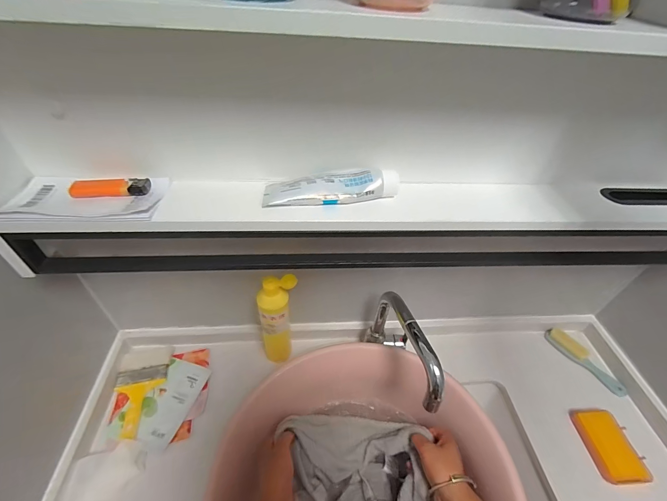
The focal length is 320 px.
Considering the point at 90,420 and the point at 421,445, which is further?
the point at 90,420

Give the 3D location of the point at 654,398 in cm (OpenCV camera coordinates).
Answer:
(60.0, 27.7, 59.3)

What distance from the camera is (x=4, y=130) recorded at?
352mm

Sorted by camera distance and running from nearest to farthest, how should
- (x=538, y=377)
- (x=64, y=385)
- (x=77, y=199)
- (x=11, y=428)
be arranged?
(x=77, y=199), (x=11, y=428), (x=64, y=385), (x=538, y=377)

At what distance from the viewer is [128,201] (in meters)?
0.37

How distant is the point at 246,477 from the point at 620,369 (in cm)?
75.9

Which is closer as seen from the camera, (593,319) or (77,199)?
(77,199)

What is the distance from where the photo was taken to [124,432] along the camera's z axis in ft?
1.80

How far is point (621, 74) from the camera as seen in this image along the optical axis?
312 mm

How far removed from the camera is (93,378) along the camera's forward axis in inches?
22.89

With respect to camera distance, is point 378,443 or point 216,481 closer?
point 216,481

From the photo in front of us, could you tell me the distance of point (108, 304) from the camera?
61.1 cm

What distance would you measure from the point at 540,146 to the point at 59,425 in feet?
2.76

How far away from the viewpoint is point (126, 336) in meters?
0.65

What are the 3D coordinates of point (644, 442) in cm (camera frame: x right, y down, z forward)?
(58.1, 35.8, 59.1)

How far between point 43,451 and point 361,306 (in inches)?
22.46

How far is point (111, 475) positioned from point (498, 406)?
755mm

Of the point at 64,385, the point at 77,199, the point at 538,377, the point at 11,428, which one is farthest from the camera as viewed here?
the point at 538,377

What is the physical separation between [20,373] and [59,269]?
0.20 m

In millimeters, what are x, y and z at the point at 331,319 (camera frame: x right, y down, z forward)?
(-5, 147, 678)

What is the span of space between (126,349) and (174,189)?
0.43 metres

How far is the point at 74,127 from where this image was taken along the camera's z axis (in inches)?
14.22

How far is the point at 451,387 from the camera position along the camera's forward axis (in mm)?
534
